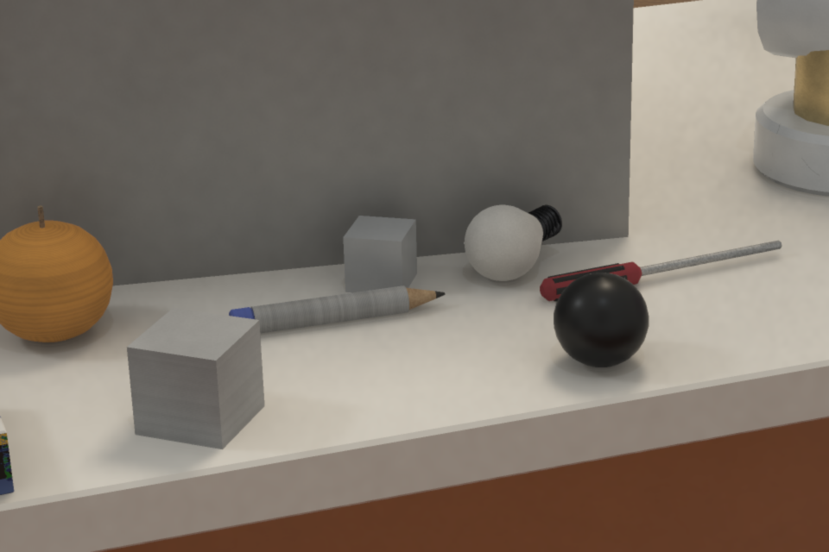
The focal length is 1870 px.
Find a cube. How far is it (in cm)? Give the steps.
Position in the image: (380, 254)
Edge pixels: (343, 254), (417, 252)
Span in pixels = √((417 − 343)² + (254 − 252)²) = 74 px
Physical span ≈ 3.8 cm
Depth = focal length × physical span / span in pixels = 1870 × 3.8 / 74 = 96.0 cm
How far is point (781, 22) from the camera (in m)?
1.020
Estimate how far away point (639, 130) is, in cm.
114.1
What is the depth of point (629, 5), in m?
0.935
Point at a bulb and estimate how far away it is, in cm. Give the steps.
Position in the image: (509, 240)
Edge pixels: (512, 206), (514, 278)
Span in pixels = √((514 − 512)² + (278 − 206)²) = 72 px
Physical span ≈ 3.6 cm
Depth = focal length × physical span / span in pixels = 1870 × 3.6 / 72 = 93.5 cm
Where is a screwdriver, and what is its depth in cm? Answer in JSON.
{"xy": [635, 272], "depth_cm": 92.0}
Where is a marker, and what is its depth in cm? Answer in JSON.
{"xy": [336, 308], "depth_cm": 88.7}
